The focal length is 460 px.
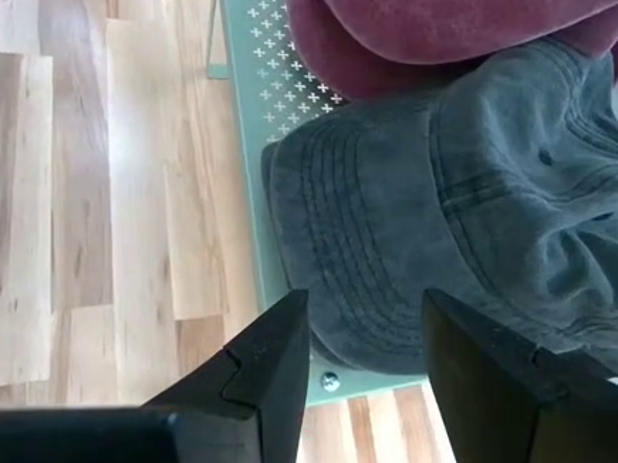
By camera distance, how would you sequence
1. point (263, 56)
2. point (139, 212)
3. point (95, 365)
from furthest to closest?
point (139, 212), point (95, 365), point (263, 56)

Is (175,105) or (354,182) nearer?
(354,182)

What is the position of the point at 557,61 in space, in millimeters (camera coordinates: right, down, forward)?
(119, -81, 213)

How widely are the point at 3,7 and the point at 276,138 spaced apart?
32.4cm

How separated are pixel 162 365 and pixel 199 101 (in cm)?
24.4

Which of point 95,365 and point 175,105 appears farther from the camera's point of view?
point 175,105

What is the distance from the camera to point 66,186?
0.384 meters

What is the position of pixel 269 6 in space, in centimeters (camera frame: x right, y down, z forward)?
(-2.7, -15.3, 31.1)

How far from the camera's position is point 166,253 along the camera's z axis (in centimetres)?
39.0

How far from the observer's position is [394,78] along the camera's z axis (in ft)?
0.857

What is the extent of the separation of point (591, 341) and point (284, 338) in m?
0.196

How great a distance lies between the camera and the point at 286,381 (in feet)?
0.247

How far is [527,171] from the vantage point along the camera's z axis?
0.647ft

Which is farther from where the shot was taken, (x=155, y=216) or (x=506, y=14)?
(x=155, y=216)

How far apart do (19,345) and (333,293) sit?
10.35 inches

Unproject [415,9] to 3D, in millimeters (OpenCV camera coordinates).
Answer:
(55, -115, 233)

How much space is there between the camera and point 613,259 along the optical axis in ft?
0.616

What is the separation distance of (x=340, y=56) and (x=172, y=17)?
0.923ft

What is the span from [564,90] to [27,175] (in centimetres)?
38.8

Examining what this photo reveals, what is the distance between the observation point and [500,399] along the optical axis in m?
0.067

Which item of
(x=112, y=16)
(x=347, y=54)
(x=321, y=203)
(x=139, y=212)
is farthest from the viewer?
(x=112, y=16)

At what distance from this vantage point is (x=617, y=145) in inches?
8.73

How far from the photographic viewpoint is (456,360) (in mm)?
82
